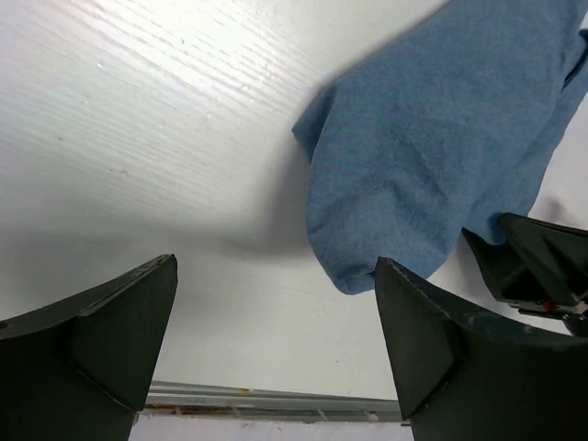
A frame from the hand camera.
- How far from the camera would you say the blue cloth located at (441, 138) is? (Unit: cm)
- 23.7 cm
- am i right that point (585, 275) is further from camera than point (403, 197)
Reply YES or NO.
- YES
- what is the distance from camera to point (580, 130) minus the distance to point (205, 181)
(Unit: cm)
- 15.3 cm
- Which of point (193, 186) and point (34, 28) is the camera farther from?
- Point (193, 186)
